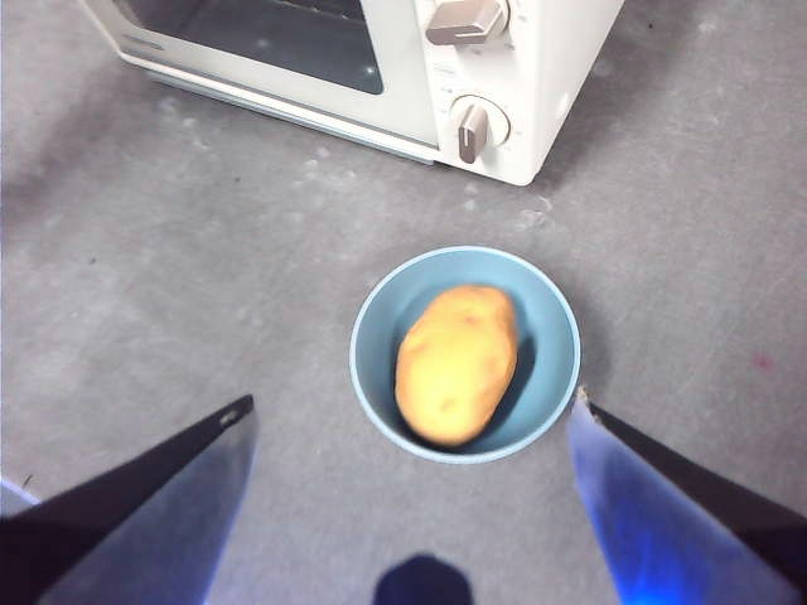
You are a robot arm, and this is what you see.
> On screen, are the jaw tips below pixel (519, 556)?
No.
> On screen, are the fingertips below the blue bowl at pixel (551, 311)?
Yes.
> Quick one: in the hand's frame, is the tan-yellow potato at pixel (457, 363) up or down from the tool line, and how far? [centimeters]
6.5 centimeters down.
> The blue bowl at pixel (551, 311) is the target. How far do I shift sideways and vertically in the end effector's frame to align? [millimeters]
77 millimeters to the right and 47 millimeters down.
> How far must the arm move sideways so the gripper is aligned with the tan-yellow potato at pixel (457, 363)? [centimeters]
2.3 centimeters to the right.
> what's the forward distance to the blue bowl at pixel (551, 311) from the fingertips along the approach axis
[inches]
6.9 inches.
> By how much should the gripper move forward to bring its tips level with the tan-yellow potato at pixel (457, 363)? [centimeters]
14.7 centimeters.
